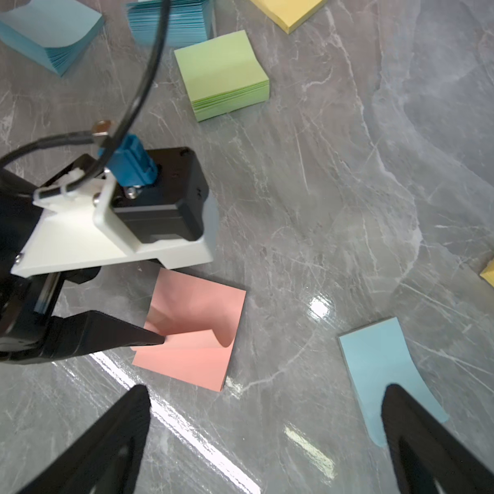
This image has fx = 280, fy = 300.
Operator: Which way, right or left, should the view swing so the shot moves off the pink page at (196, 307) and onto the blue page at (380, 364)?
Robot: right
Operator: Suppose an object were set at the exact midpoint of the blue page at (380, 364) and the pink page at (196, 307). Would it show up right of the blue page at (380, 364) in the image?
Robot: no
